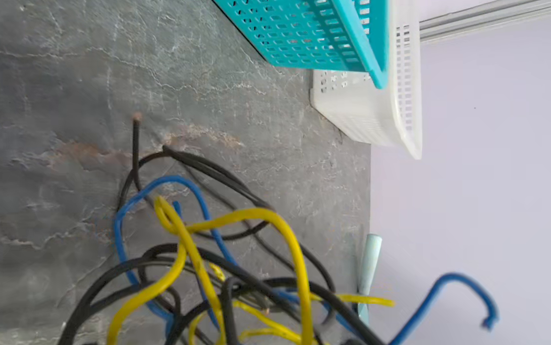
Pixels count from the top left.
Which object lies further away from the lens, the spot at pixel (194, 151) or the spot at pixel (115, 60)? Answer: The spot at pixel (194, 151).
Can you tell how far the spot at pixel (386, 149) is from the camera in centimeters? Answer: I'd say 82.0 cm.
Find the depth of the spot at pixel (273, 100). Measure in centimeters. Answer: 35.7 cm.
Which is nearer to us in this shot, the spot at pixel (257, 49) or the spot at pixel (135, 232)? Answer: The spot at pixel (135, 232), it seems.
